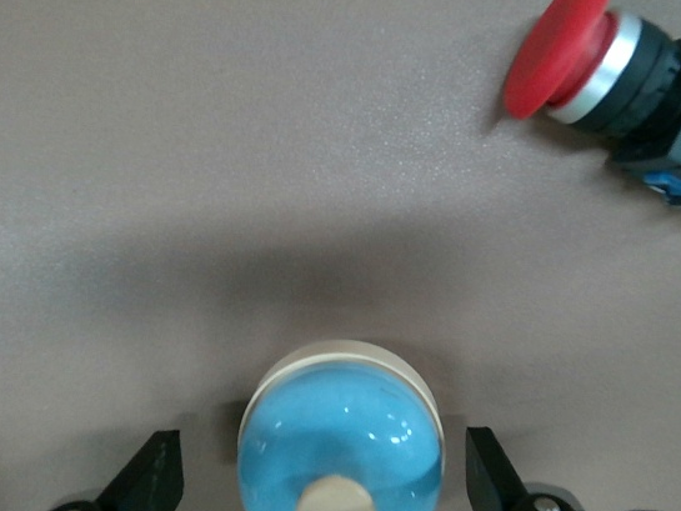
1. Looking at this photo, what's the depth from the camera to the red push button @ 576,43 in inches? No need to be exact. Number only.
4
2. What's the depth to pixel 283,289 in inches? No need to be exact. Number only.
6
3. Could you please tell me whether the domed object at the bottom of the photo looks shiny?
Yes, its surface is glossy and shows bright reflections.
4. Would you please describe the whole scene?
A glossy blue dome with a cream rim and a cream knob sits on a plain greyish surface at the bottom of the view, between two black gripper jaws. In the upper right corner lies a red push button with a silver ring and a black body, with a bit of blue at its far end. The rest of the surface is empty apart from soft shadows.
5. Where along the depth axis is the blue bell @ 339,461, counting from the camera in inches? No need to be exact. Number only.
5
